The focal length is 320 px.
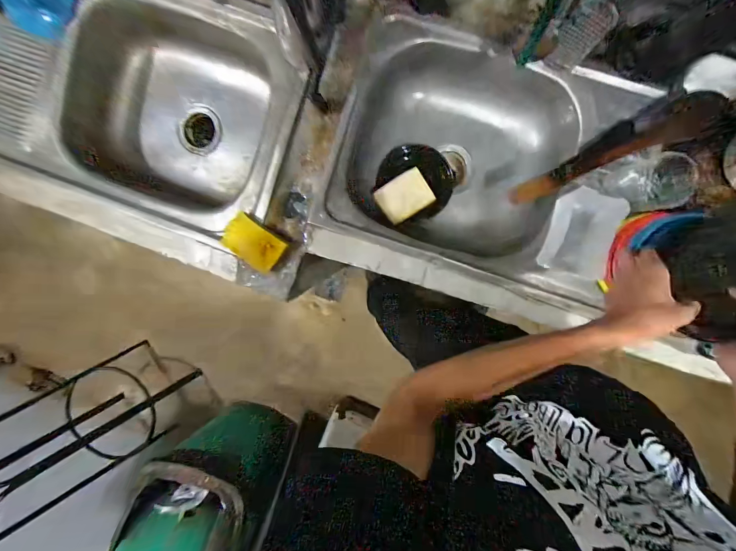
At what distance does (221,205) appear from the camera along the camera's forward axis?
0.80 meters

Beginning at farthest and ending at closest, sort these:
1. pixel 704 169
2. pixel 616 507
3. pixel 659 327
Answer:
pixel 704 169
pixel 659 327
pixel 616 507

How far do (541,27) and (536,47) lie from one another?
0.087ft

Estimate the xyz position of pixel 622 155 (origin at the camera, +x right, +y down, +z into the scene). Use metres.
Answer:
(0.434, -0.204, 0.538)

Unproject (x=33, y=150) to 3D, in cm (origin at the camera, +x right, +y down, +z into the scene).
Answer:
(-76.8, -28.8, 72.6)

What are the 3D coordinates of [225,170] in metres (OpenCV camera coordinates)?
(-0.351, -0.258, 0.777)

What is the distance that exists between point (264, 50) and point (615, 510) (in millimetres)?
795

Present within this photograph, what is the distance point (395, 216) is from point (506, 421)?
41.6cm

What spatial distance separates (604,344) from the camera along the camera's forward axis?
37.5cm

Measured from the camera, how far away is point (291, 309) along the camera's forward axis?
1409 mm

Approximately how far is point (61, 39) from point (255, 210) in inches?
22.34

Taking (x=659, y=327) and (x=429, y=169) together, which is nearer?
(x=659, y=327)

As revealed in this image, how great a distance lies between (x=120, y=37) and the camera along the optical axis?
0.74 m

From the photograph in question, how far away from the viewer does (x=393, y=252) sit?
1.993ft

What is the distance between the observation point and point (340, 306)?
55.83 inches

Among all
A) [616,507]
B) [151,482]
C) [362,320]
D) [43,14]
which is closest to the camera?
[616,507]

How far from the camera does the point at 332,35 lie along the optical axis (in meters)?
0.52

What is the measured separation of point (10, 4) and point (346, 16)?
63.4cm

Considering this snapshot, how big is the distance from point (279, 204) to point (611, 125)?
595 millimetres

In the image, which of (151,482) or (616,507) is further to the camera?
(151,482)

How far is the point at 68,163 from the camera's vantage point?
0.63m

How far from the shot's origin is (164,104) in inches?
28.66
